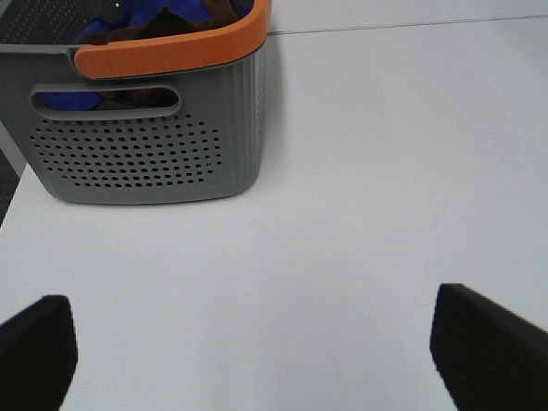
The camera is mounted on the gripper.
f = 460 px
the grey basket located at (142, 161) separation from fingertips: 331 mm
